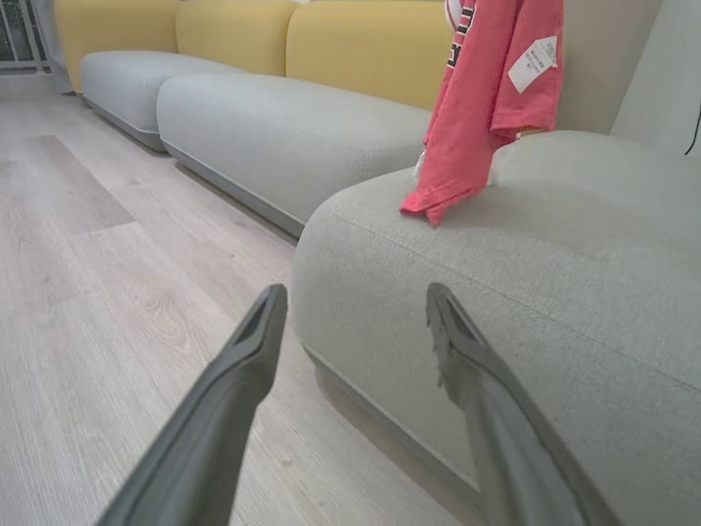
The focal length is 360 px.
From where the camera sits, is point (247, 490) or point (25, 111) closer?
point (247, 490)

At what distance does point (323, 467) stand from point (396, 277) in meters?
0.322

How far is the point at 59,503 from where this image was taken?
45.9 cm

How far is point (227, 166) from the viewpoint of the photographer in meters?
1.136

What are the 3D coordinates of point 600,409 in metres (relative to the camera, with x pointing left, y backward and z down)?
(-0.211, -0.291, 0.124)

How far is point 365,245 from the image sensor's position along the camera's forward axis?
0.437 meters

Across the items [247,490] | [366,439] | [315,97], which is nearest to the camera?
[247,490]

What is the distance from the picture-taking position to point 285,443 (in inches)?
21.92

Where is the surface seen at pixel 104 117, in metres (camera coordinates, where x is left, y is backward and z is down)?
(1.497, -2.150, -0.886)

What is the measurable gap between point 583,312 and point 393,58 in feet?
4.030

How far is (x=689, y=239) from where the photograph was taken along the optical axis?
1.356 ft

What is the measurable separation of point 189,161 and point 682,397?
147.4cm

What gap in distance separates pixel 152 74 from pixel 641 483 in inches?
72.39

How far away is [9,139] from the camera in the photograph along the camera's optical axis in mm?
1688

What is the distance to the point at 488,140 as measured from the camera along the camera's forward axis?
390 millimetres

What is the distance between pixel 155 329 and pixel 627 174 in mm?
971

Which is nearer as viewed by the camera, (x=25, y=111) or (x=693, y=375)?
(x=693, y=375)

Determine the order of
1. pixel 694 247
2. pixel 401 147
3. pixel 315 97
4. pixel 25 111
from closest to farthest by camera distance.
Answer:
pixel 694 247 < pixel 401 147 < pixel 315 97 < pixel 25 111

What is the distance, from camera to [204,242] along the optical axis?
3.396ft

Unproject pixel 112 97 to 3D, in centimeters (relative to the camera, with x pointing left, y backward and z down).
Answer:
(117.1, -173.2, -81.3)

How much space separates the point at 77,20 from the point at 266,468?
8.899 feet

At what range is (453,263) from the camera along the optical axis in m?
0.379
